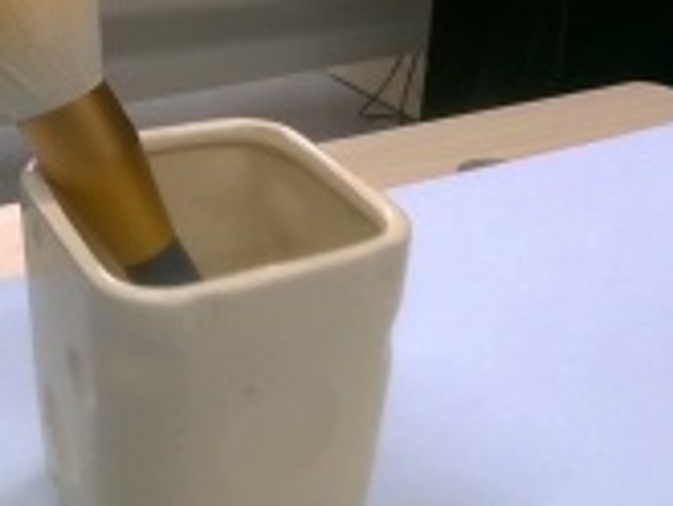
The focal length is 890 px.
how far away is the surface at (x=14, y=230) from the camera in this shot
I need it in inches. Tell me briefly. The range from the camera to the surface at (x=14, y=230) is 17.1 in.
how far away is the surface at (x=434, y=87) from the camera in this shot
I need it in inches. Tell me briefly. The range from the camera to the surface at (x=434, y=87) is 59.9 in.
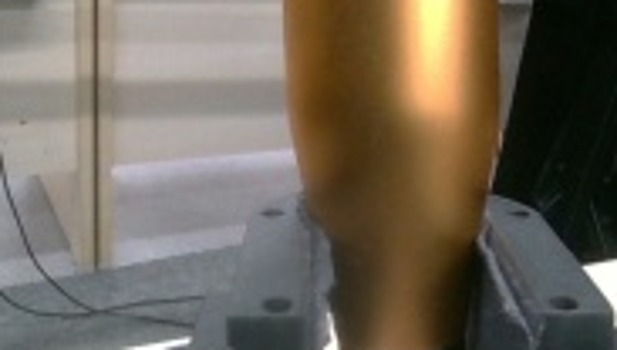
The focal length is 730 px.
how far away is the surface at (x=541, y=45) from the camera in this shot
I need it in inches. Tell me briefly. The range from the camera to the surface at (x=541, y=45) is 51.2 in.
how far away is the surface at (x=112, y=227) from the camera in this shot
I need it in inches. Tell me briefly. The range from the camera to the surface at (x=112, y=227) is 59.6 in.
